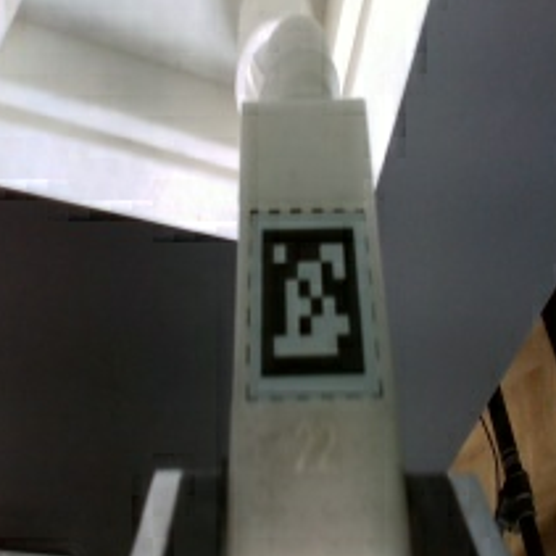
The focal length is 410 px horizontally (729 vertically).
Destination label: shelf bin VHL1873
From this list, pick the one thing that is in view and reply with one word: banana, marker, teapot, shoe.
Marker
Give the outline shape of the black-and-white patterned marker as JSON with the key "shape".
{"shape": "rectangle"}
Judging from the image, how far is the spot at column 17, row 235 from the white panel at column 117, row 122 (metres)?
Around 0.10 m
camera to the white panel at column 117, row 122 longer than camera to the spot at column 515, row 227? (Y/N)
N
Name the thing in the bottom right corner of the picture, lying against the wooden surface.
It is a black cable, with a thicker black part along it.
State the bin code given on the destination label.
Bin VHL1873
